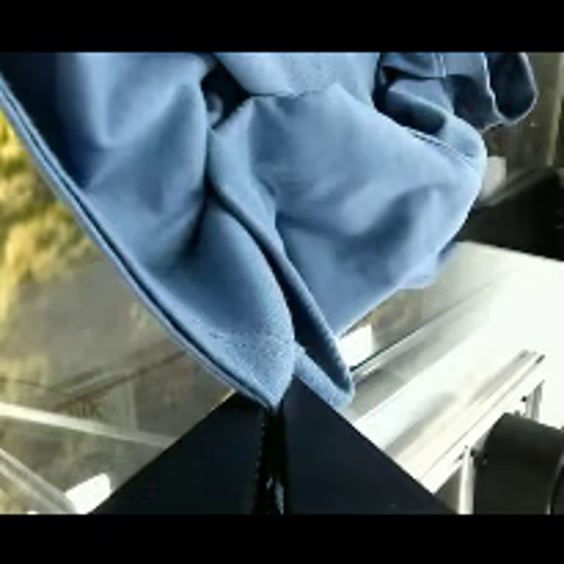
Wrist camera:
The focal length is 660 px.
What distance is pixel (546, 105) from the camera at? approximately 64.3 centimetres
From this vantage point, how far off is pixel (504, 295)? approximately 69.7 centimetres
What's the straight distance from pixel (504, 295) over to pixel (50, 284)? approximately 53.5 centimetres
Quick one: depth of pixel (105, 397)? approximately 31.3 centimetres
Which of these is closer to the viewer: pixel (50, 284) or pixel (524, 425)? pixel (50, 284)
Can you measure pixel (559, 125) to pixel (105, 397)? approximately 55.8 centimetres
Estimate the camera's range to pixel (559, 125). approximately 67.6 centimetres
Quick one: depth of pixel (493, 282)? approximately 67.3 centimetres
